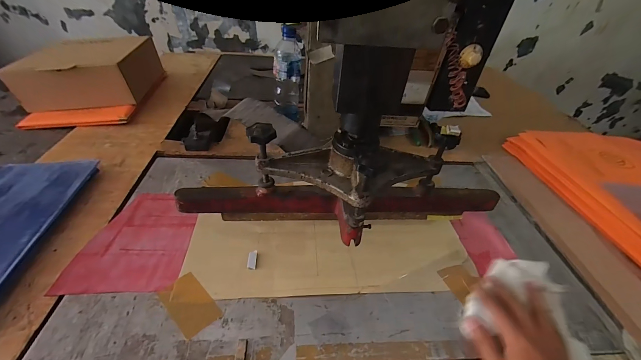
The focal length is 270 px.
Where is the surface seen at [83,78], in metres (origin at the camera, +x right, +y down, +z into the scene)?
(-0.569, -0.243, 0.654)

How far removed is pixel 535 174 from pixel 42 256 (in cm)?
94.2

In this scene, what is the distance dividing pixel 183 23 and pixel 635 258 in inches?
77.12

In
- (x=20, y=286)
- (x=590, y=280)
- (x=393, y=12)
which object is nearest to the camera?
(x=393, y=12)

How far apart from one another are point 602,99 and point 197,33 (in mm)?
2712

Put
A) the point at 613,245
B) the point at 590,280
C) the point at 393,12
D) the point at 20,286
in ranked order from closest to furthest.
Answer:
the point at 393,12, the point at 20,286, the point at 590,280, the point at 613,245

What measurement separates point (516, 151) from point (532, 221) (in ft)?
0.784

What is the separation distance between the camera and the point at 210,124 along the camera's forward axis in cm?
64.5

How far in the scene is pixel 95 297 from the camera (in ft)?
1.182

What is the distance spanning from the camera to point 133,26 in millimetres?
1526

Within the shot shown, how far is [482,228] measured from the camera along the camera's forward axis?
0.500 m

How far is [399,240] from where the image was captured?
1.545 feet

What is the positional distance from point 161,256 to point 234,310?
0.151 metres

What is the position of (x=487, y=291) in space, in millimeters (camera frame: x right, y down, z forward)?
(231, 154, 377)

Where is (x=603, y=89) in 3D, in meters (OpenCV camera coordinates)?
(1.918, -0.617, 1.853)

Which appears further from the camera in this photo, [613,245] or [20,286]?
[613,245]

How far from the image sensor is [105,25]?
5.084 feet

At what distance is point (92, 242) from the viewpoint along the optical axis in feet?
1.402

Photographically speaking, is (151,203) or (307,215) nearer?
(307,215)

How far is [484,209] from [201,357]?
451mm

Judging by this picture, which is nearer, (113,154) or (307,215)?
(307,215)

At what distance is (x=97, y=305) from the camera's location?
35.5cm

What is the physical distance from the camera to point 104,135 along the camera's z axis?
2.089 ft
